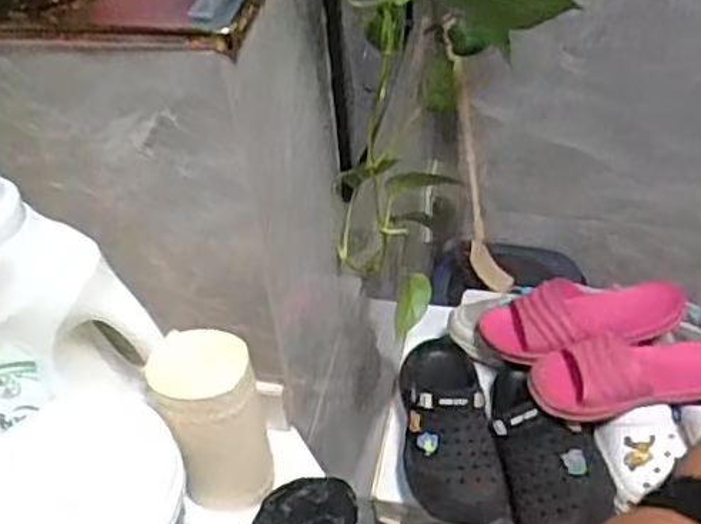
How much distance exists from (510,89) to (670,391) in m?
0.578

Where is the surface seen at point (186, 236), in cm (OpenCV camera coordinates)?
(-11.4, -1.8, 56.7)

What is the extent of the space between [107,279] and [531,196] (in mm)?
1046

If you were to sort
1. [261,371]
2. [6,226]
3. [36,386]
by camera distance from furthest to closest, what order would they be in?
[261,371]
[36,386]
[6,226]

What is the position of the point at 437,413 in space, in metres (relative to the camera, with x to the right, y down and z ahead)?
(0.107, 0.187, 1.022)

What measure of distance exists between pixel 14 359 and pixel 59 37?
0.210 metres

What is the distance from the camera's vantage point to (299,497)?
2.046ft

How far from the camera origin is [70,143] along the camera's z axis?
526mm

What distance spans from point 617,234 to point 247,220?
3.658 feet

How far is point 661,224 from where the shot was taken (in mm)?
1486

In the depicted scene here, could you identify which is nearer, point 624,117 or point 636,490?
point 636,490

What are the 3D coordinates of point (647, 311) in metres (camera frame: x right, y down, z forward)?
(0.371, 0.062, 1.040)

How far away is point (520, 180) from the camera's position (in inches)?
56.86

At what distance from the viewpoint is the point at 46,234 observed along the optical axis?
525mm

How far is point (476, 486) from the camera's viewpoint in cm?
97.5

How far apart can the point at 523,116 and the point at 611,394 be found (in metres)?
0.546

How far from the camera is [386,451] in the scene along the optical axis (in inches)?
43.90

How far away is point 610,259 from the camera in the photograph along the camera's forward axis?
154.1 cm

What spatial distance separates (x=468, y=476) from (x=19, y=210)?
651 mm

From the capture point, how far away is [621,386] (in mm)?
976

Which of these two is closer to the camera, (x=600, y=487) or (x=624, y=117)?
(x=600, y=487)

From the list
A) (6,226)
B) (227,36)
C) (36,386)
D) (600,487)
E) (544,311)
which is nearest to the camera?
(227,36)

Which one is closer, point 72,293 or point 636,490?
point 72,293
